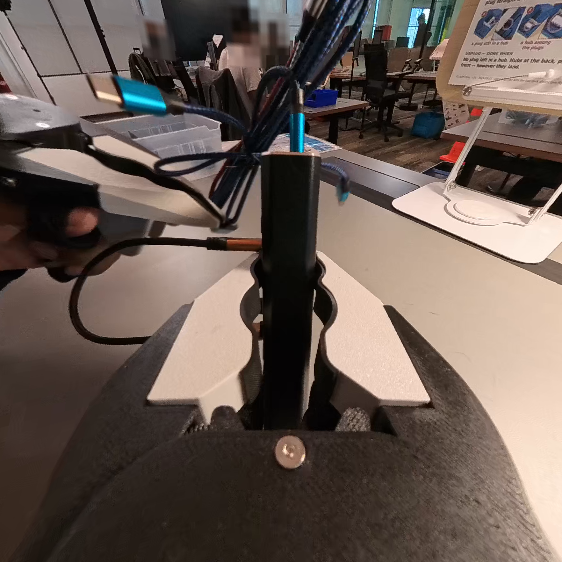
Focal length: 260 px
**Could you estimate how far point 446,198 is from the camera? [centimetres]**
It's 45.3 cm away.

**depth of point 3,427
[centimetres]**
I'd estimate 21.7 cm.

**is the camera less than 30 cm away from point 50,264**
Yes.

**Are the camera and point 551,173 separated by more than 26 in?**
Yes.

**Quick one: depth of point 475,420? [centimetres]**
Looks like 6.0 cm.

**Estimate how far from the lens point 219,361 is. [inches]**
It's about 2.9 in away.

